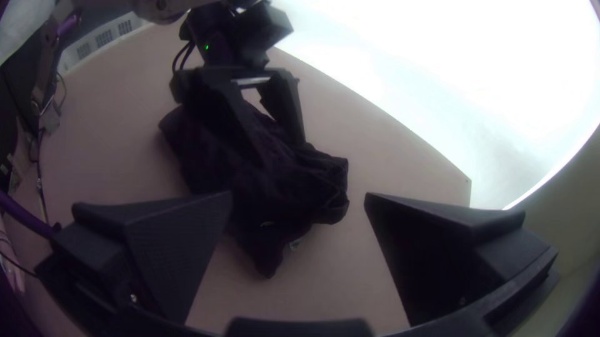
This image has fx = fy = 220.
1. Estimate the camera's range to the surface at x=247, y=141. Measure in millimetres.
Somewhere near 170 millimetres.
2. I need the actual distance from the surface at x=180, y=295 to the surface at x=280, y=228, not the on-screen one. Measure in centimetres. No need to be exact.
Estimated: 22 centimetres.
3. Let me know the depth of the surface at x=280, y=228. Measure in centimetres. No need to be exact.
Depth: 26 centimetres.
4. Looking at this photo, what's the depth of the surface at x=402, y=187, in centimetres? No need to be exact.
39 centimetres, roughly.
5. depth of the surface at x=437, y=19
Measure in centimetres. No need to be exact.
38 centimetres from the camera.
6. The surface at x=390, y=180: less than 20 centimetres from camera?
no
